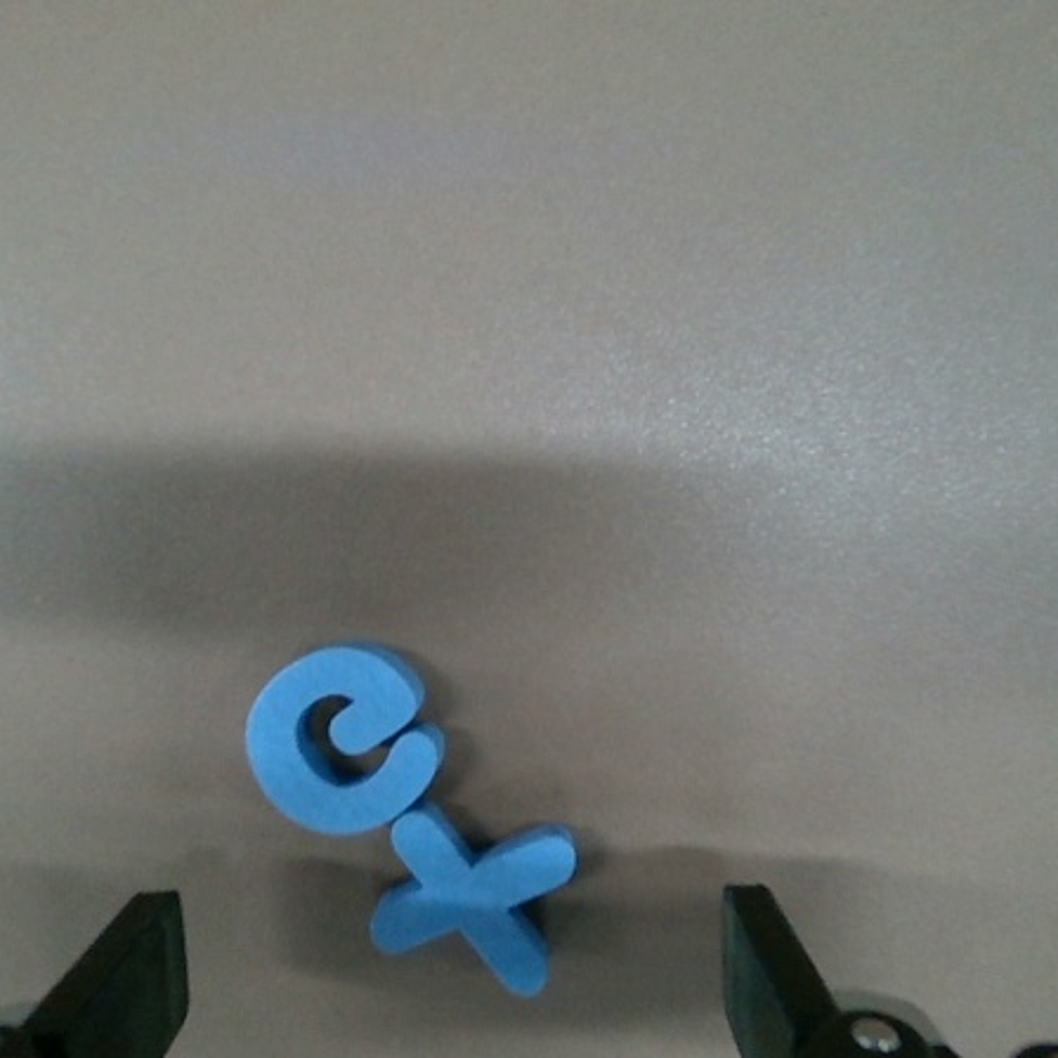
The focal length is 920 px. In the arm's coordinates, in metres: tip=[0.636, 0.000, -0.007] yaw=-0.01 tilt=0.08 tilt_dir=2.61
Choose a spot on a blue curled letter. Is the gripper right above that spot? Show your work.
Blue curled letter: at (329, 801)
Going straight down, the gripper lands at: (454, 903)
Gap right in the picture ≈ -0.019 m
Gap up in the picture ≈ 0.022 m
Picture right, in the arm's axes = (cos(yaw), sin(yaw)) = (cos(-0.01), sin(-0.01)) = (1.000, -0.010)
Picture up, in the arm's axes = (-sin(yaw), cos(yaw)) = (0.010, 1.000)
Move = gap right · picture right + gap up · picture up = -0.019 · (1.000, -0.010) + 0.022 · (0.010, 1.000) = (-0.019, 0.022) m
Goal = tip + move = (0.636, 0.000) + (-0.019, 0.022) = (0.617, 0.022) m
Length of the move = √((-0.019)² + 0.022²) = 0.029 m
Lined up (within 0.02 m)? 0.029 ≥ 0.02, so no
